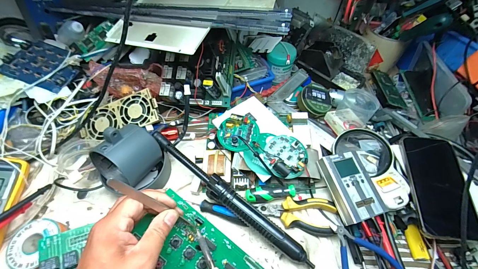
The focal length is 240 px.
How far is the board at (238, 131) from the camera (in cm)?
41.6
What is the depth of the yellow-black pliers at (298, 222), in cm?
37.7
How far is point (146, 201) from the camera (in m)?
0.274
